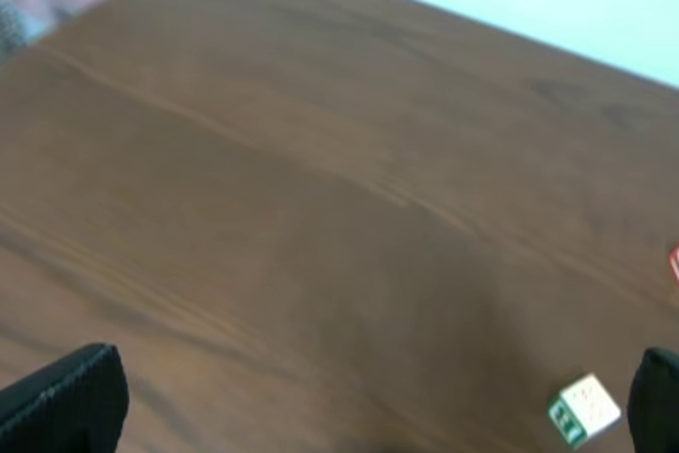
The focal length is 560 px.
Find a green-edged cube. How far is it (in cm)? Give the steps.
Location: (582, 411)
Edges: (558, 427), (607, 393)
Size in pixels = √((607 − 558)² + (427 − 393)²) = 60 px
Actual size ≈ 4.0 cm
Distance = focal length × actual size ÷ size in pixels = 560 × 4.0 ÷ 60 = 37.3 cm
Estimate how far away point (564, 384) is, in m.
0.398
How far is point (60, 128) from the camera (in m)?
0.510
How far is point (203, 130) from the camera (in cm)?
53.0
